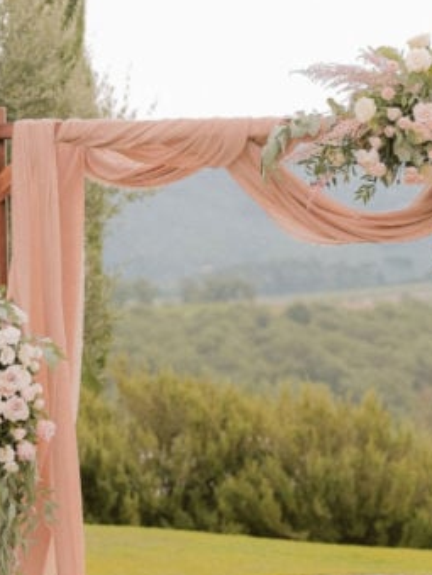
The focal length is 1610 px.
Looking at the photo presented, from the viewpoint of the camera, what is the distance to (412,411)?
3553cm

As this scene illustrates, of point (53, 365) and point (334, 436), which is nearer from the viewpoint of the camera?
point (53, 365)

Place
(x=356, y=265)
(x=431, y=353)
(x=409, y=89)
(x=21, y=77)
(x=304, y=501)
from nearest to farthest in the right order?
(x=409, y=89) < (x=21, y=77) < (x=304, y=501) < (x=431, y=353) < (x=356, y=265)

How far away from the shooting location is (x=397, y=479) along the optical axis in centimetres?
1714

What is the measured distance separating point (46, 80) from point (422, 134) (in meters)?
6.74

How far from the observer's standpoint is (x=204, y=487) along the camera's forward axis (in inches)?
697

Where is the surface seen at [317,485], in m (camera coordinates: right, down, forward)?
(1.09, 2.13, 17.28)

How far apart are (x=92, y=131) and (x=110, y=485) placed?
10.7 m

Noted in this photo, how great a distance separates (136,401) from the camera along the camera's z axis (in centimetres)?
1806

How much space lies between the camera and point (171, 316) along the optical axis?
39.4 meters

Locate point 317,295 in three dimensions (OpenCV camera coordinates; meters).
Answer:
(2.83, 0.24, 44.62)

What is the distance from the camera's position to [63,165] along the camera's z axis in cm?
719

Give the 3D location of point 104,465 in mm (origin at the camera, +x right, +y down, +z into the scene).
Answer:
(-1202, 1915, 17357)

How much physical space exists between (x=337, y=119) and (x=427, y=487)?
11051 millimetres

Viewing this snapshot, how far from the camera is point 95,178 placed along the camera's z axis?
7.31m

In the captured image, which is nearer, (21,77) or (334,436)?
(21,77)

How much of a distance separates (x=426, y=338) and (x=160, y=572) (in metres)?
25.9

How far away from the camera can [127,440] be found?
1779 centimetres

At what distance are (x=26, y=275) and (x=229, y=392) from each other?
11.2m

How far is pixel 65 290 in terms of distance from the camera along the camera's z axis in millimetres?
7228

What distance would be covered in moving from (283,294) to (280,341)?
7.45 metres

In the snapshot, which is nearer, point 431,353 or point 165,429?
point 165,429

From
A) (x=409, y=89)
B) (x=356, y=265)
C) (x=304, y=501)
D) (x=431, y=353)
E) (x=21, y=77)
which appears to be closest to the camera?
(x=409, y=89)
